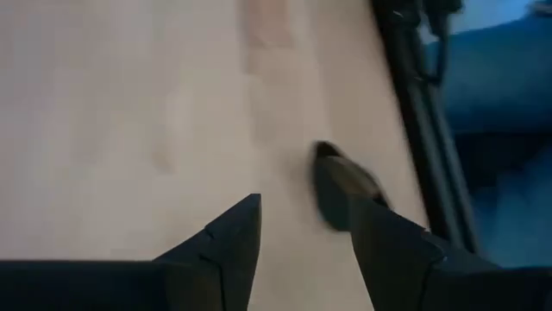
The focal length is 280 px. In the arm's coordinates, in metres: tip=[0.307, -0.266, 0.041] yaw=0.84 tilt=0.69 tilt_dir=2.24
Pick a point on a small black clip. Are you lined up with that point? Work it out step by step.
Small black clip: pixel (340, 187)
Where the gripper would land if lowered vertically: (285, 220)
Offset right in the image ≈ 0.025 m
Offset up in the image ≈ 0.014 m
Image right, in the arm's axes = (cos(yaw), sin(yaw)) = (cos(0.84), sin(0.84)) = (0.667, 0.745)
Image up, in the arm's axes = (-sin(yaw), cos(yaw)) = (-0.745, 0.667)
Move = offset right · image right + offset up · image up = 0.025 · (0.667, 0.745) + 0.014 · (-0.745, 0.667) = (0.006, 0.028) m
Goal = tip + move = (0.307, -0.266) + (0.006, 0.028) = (0.313, -0.238) m
Length of the move = √(0.006² + 0.028²) = 0.029 m
Lined up (within 0.02 m)? 0.029 ≥ 0.02, so no
